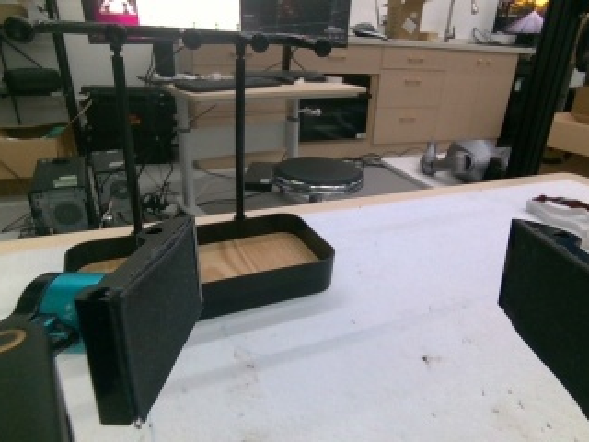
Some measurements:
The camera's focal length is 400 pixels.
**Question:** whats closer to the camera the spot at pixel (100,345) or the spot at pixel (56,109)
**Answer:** the spot at pixel (100,345)

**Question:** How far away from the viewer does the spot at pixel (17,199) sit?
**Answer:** 2.21 m

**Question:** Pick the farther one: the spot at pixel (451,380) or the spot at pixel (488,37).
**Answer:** the spot at pixel (488,37)

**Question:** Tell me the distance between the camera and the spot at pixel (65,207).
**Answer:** 1.38 m

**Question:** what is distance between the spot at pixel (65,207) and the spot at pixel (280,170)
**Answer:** 0.74 m

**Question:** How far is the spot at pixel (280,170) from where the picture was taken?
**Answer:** 1.36 m

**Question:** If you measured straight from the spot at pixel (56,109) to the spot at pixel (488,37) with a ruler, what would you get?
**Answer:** 3.44 m

